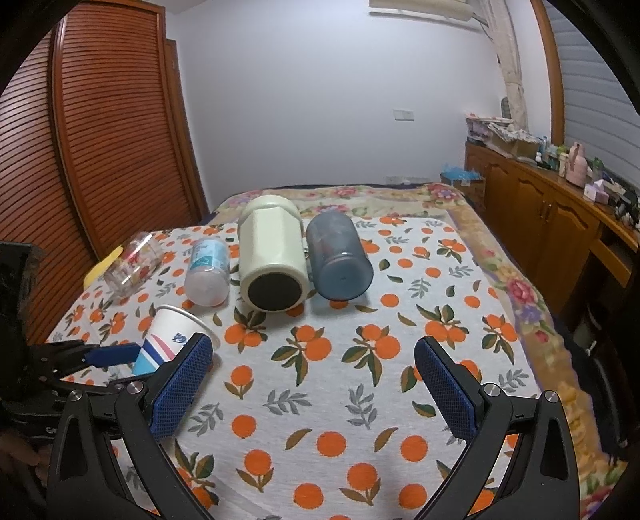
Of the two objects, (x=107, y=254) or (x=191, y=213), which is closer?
(x=107, y=254)

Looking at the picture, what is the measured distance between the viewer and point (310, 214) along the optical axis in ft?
3.697

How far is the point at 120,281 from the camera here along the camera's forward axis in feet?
0.935

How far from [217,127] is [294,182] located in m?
0.923

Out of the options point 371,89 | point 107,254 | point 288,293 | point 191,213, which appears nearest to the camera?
point 288,293

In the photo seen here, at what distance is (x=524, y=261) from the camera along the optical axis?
43.30 inches

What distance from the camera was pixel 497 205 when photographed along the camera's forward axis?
1366 mm

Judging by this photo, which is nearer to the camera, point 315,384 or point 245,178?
point 315,384

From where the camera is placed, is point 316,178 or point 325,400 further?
point 316,178

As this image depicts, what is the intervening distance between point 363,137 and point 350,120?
182 mm

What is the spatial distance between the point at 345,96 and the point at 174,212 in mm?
1586

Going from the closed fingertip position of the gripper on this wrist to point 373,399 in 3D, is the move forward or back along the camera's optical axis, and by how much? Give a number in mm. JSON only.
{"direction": "forward", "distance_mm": 42}

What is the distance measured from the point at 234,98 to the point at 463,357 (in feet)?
7.702

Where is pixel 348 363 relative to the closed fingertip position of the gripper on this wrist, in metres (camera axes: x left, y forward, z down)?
(-0.029, 0.073, 0.049)

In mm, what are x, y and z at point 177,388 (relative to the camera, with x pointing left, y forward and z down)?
(50, 73, 46)

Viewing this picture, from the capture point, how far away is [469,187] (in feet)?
4.912

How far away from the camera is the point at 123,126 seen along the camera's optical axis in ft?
2.280

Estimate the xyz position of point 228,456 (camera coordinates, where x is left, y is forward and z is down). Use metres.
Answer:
(0.064, 0.136, 0.144)

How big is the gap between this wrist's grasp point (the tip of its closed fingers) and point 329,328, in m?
0.112

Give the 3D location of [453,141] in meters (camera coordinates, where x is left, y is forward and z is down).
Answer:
(-1.245, 1.738, -1.111)

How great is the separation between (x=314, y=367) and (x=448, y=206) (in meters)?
1.129

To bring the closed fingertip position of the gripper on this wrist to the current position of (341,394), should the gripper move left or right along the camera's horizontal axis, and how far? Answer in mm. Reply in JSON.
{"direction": "right", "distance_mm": 21}

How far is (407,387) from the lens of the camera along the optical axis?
174 mm

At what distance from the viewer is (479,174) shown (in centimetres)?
152.7

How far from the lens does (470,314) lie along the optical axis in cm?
22.2

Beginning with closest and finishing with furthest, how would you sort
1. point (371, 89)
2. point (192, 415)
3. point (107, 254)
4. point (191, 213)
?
point (192, 415)
point (107, 254)
point (191, 213)
point (371, 89)

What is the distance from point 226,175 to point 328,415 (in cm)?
241.1
